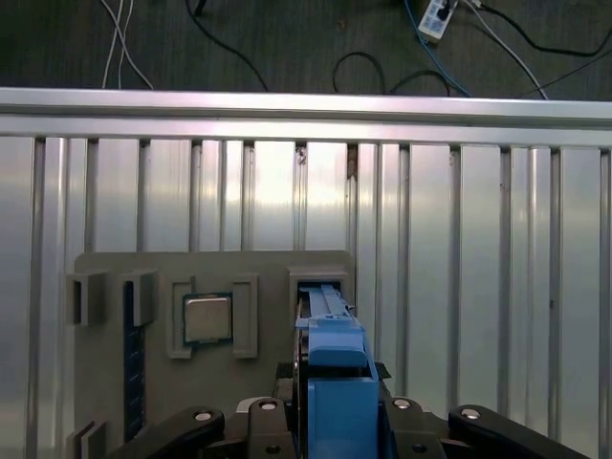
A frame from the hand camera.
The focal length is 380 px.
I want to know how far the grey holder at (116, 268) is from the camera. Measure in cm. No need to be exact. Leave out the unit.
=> 28
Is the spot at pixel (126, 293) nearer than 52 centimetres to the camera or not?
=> yes
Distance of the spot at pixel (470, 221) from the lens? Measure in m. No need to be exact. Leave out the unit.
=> 0.29
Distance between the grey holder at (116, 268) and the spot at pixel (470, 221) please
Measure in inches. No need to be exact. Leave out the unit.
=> 11
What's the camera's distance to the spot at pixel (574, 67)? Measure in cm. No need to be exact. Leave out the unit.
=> 116
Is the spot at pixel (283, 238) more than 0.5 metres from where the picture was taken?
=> no
